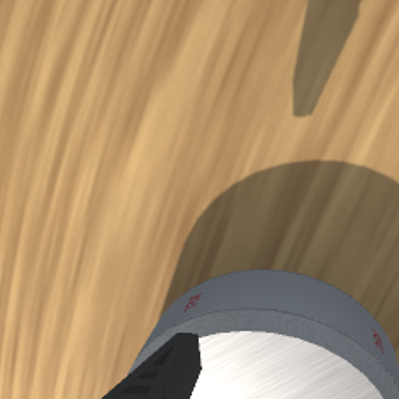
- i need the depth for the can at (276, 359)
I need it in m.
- 0.133 m.
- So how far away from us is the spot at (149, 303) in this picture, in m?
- 0.177 m.
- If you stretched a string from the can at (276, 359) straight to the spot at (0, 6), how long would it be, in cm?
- 13.5 cm.
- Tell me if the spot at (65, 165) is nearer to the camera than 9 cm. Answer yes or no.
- No.
